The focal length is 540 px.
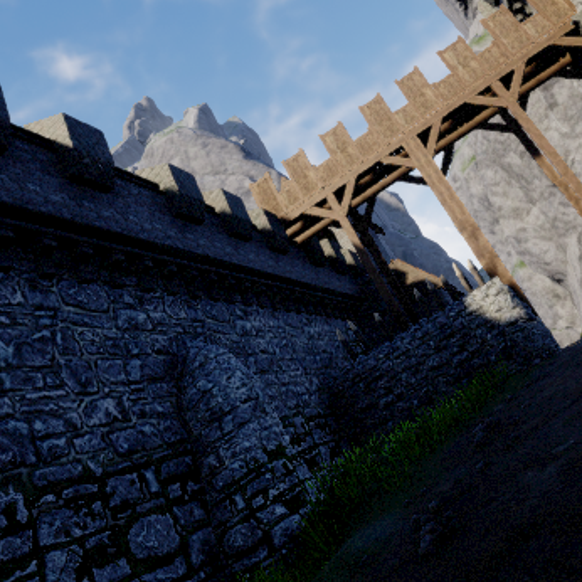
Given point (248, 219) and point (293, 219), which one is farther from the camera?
point (293, 219)

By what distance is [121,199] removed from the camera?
14601 millimetres

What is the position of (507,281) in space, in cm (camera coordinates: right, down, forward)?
(772, -40, 1876)

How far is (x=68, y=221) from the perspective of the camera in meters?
12.3

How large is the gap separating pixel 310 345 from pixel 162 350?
8809 millimetres

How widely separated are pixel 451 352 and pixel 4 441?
44.6 ft

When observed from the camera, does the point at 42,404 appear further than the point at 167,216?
No

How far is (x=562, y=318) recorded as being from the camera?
59929 millimetres

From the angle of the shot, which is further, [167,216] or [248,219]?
[248,219]

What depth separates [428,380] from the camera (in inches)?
741

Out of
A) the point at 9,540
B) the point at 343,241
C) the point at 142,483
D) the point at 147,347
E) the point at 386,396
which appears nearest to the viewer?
the point at 9,540

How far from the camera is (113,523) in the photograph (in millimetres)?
10256

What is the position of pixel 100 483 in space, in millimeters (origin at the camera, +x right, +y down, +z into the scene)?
(-3268, 3229, 10415)

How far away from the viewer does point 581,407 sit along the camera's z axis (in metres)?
8.41

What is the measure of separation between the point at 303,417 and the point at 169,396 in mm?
6104

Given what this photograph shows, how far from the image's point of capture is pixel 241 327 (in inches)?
696

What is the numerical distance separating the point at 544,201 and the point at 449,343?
1535 inches

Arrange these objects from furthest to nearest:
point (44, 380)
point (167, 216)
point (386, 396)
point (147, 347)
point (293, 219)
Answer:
point (293, 219)
point (386, 396)
point (167, 216)
point (147, 347)
point (44, 380)

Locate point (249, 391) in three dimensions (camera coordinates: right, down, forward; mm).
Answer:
(-913, 2251, 13496)

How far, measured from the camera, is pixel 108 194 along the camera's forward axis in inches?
559

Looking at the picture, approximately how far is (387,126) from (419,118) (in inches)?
53.6

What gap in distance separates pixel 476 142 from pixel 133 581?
189ft

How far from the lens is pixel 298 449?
16.8 m
